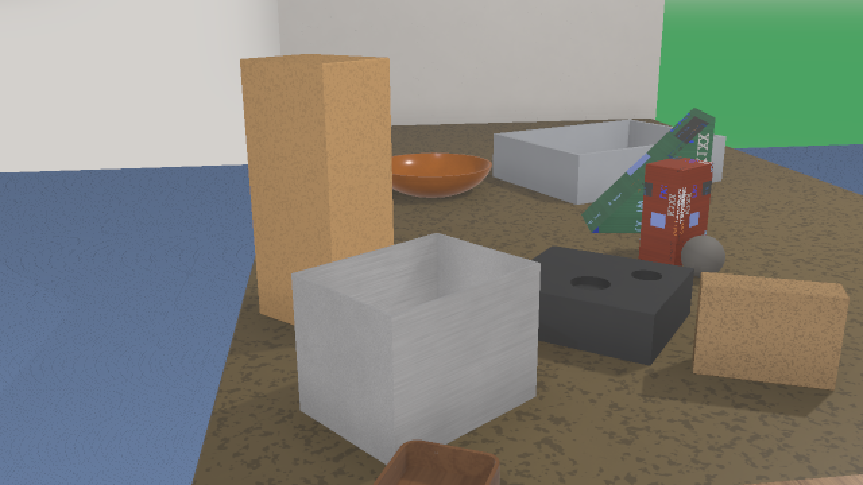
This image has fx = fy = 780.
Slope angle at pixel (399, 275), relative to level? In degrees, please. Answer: 90
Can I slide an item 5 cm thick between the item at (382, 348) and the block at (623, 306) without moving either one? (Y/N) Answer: Y.
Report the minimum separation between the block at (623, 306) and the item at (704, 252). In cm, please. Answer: 8
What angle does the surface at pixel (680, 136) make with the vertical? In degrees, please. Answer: 44
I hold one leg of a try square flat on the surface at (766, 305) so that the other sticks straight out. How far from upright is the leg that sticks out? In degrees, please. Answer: 90
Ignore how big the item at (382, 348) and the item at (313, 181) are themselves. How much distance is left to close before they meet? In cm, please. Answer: 8
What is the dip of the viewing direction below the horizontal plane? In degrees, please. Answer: 17
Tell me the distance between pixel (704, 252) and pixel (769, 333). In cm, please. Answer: 21
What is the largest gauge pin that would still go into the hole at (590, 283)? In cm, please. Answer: 3
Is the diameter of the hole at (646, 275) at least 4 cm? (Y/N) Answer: N.
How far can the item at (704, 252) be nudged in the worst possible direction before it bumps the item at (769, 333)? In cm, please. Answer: 18
